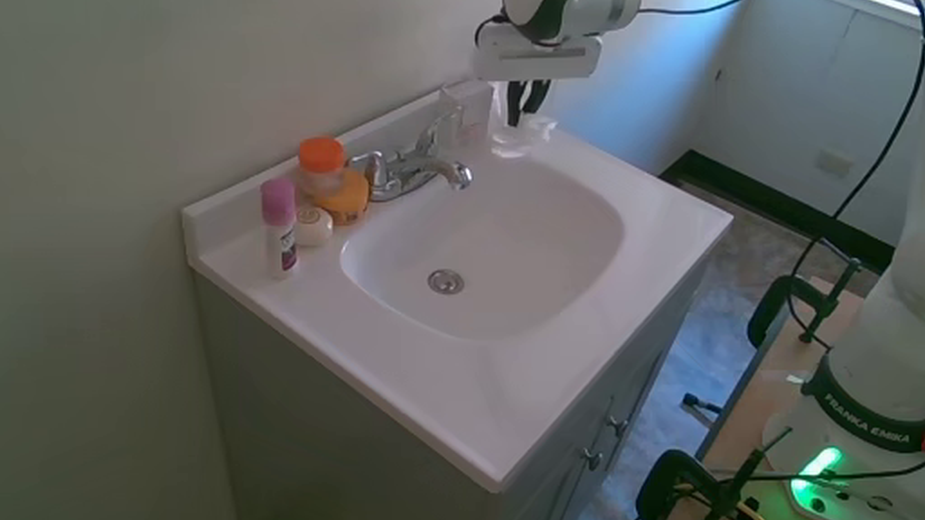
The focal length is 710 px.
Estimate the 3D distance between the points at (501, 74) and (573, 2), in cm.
23.0
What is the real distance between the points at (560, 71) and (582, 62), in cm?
3.6
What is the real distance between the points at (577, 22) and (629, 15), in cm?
8.2
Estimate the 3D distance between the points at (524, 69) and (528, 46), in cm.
3.8
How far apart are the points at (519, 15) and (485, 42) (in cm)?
14.9
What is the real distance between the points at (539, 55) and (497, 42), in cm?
7.6
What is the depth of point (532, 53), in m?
1.033
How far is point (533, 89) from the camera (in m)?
1.099
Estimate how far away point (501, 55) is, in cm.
101.8
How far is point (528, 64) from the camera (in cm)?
104.3
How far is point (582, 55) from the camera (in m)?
1.064
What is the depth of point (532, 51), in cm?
103.1
